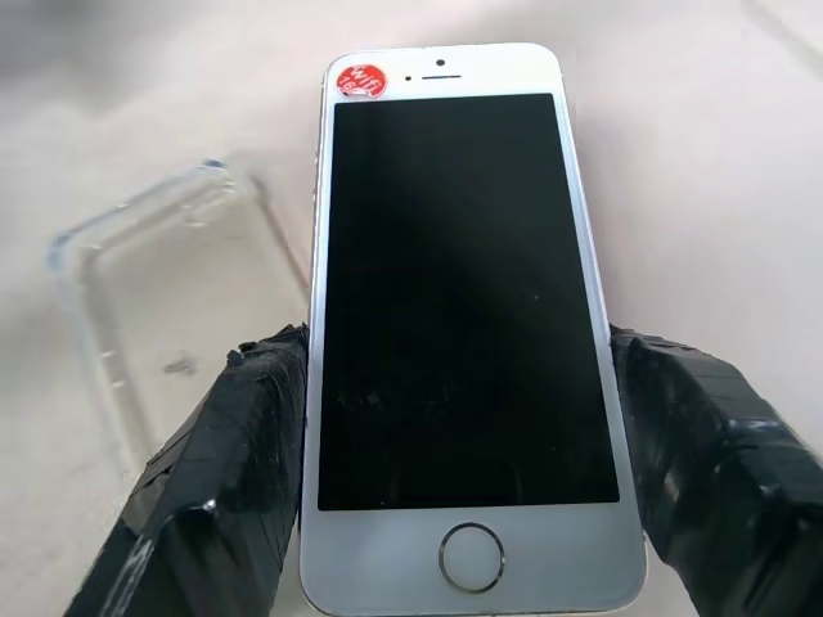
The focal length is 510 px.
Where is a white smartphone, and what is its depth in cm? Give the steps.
Position in the image: (461, 329)
Edge pixels: (310, 332), (608, 327)
Size in pixels = sqrt((608 - 310)^2 + (332 - 327)^2) = 298 px
Actual size: about 5.5 cm
Depth = focal length * actual size / size in pixels = 510 * 5.5 / 298 = 9.4 cm
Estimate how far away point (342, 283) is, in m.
0.099
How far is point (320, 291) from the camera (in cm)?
9.9
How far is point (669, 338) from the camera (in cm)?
11.9
